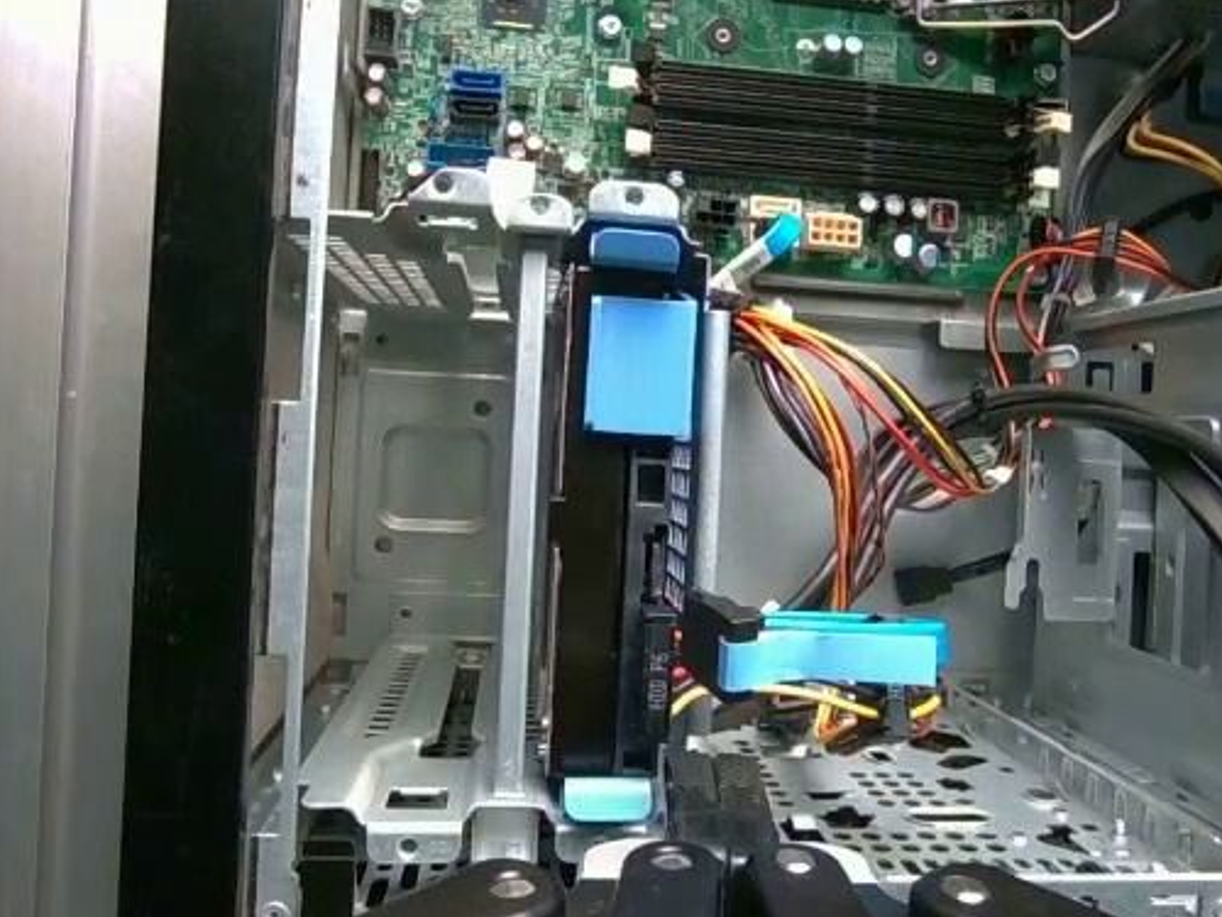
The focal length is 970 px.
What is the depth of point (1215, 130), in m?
0.366
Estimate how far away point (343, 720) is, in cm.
23.1
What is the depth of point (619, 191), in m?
0.184
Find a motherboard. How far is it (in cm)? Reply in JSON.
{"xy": [668, 1], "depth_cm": 32.9}
